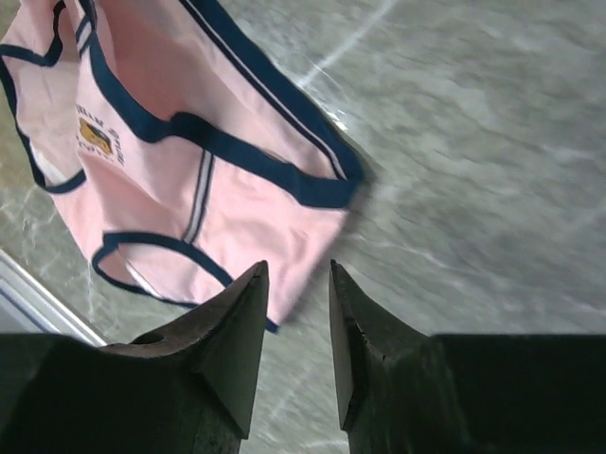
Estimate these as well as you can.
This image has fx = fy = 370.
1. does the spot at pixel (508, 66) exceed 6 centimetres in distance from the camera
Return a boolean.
true
